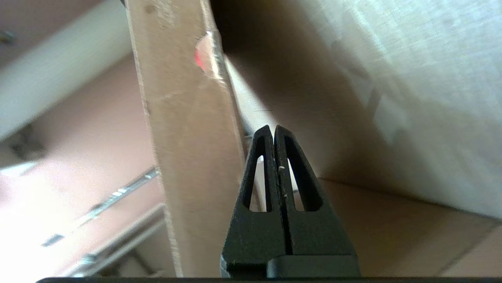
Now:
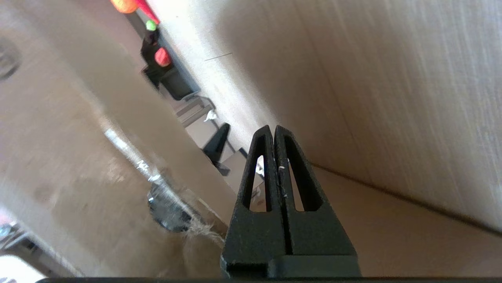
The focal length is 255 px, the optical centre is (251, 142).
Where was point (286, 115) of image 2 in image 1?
[327, 172]
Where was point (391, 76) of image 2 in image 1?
[417, 158]
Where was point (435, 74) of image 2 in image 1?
[461, 166]
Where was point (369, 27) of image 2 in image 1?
[385, 111]
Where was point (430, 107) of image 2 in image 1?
[466, 197]
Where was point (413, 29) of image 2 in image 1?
[428, 121]
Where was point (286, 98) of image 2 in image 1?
[324, 157]
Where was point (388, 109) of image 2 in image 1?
[422, 188]
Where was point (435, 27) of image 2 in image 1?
[449, 123]
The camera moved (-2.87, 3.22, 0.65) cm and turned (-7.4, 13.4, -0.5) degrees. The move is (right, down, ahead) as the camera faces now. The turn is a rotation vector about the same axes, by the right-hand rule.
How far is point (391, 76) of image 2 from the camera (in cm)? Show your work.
Match in image 1: (417, 158)
Lens distortion: small
Corrected for the turn = (417, 158) rotated by (7.4, -13.4, 0.5) degrees = (342, 126)
Shift in y = 126 - 76 = 50 px
Pixels from centre = 126 - 142 = -16 px
Depth = (focal length · move down - pixels from centre · move ahead) / shift = (255 · 3.22 - (-16) · 0.65) / 50 = (821.1 - (-10.4)) / 50 = 831.5 / 50 = 16.6 cm
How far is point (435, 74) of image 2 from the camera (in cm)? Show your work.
Match in image 1: (461, 166)
Lens distortion: small
Corrected for the turn = (461, 166) rotated by (7.4, -13.4, 0.5) degrees = (375, 133)
Shift in x = 375 - 435 = -60 px
Pixels from centre = 375 - 251 = 124 px
Depth = (focal length · move right - pixels from centre · move ahead) / shift = (255 · (-2.87) - 124 · 0.65) / (-60) = (-731.85 - 80.6) / (-60) = -812.45 / (-60) = 13.5 cm
